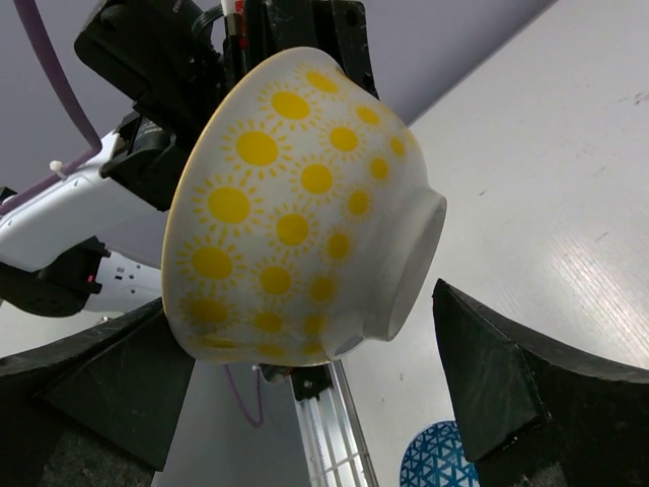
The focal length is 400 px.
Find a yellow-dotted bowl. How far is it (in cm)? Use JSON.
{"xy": [305, 223], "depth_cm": 10.3}
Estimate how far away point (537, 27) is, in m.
0.63
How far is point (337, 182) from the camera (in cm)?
10.6
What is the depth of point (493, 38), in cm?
69.4
